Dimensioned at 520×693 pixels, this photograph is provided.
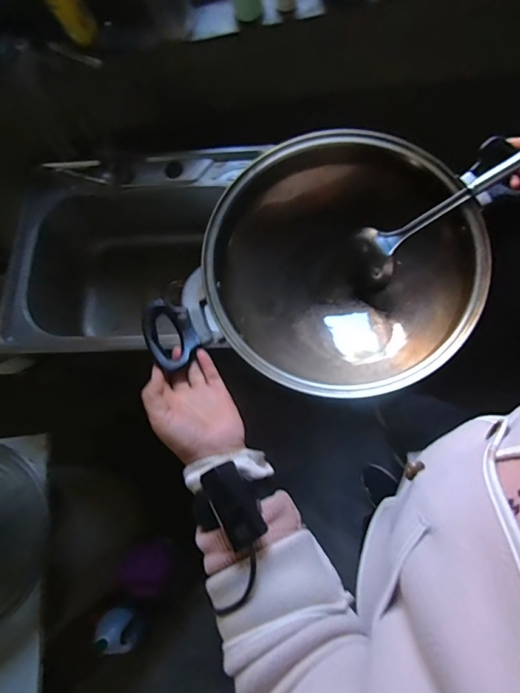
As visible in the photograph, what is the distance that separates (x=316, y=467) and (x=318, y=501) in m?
0.101

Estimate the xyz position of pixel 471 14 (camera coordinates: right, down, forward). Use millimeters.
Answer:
(382, -597, 688)

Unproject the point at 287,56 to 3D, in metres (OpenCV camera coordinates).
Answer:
(0.052, -0.524, 0.716)

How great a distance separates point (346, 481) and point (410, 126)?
1013 mm

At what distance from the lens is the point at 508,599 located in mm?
195

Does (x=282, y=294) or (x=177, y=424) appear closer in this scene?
(x=177, y=424)

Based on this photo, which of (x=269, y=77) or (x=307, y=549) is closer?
(x=307, y=549)

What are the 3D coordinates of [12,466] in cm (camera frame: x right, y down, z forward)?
(-44.5, 21.6, 78.1)

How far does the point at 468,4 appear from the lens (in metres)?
0.671

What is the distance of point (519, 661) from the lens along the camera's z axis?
17.3cm

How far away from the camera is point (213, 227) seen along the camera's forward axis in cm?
53.6

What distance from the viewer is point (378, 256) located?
54.0 cm

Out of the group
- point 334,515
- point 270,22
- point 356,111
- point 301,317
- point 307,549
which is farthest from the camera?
point 334,515

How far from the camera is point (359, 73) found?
0.754m

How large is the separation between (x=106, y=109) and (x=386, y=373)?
0.708 m

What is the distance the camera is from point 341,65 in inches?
29.20

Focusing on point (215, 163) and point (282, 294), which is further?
point (215, 163)

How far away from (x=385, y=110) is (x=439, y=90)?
11.1cm

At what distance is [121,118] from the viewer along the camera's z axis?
0.790 meters

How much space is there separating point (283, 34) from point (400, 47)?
8.84 inches

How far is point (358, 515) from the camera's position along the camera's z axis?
1252 mm

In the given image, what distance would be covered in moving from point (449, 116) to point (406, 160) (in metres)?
0.420

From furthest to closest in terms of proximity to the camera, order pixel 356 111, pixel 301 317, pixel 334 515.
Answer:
pixel 334 515 > pixel 356 111 > pixel 301 317
